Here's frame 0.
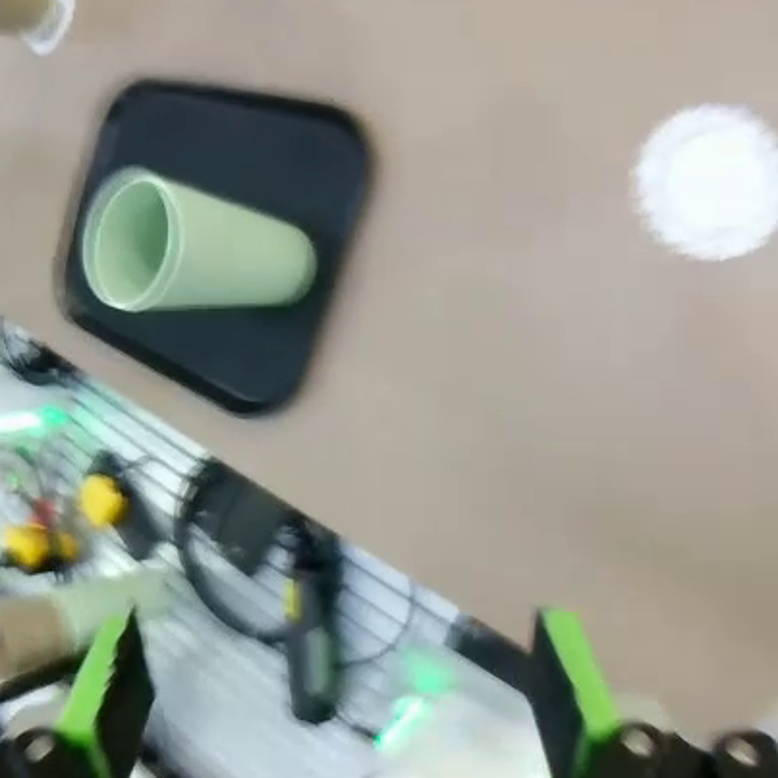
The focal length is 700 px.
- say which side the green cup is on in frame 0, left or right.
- Left
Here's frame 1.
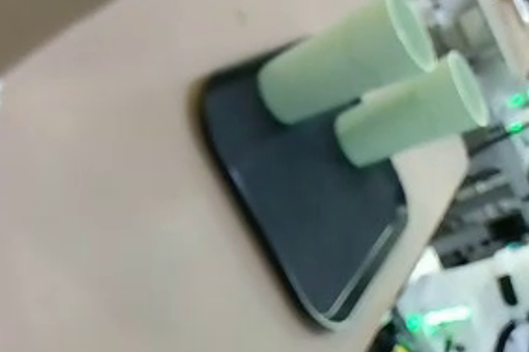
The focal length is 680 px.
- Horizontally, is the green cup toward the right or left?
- Right
